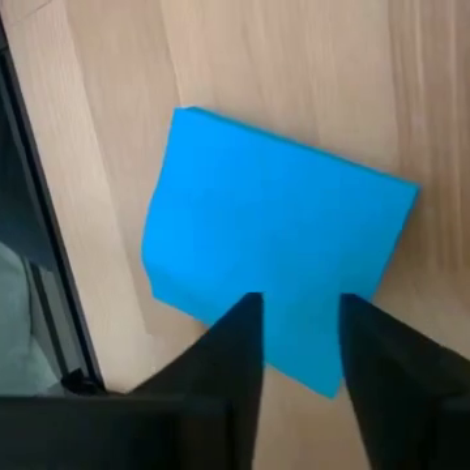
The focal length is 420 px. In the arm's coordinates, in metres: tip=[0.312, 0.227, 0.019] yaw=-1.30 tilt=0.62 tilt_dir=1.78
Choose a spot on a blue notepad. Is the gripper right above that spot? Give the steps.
Blue notepad: pixel (276, 240)
Where the gripper would land: (320, 291)
Offset right in the image ≈ -0.014 m
Offset up in the image ≈ 0.012 m
Image right, in the arm's axes = (cos(yaw), sin(yaw)) = (cos(-1.30), sin(-1.30)) = (0.267, -0.964)
Image up, in the arm's axes = (-sin(yaw), cos(yaw)) = (0.964, 0.267)
Move = offset right · image right + offset up · image up = -0.014 · (0.267, -0.964) + 0.012 · (0.964, 0.267) = (0.008, 0.017) m
New position = tip + move = (0.312, 0.227) + (0.008, 0.017) = (0.320, 0.244) m
Distance to move = √(0.008² + 0.017²) = 0.019 m
Lined up (within 0.02 m)? 0.019 < 0.02, so yes
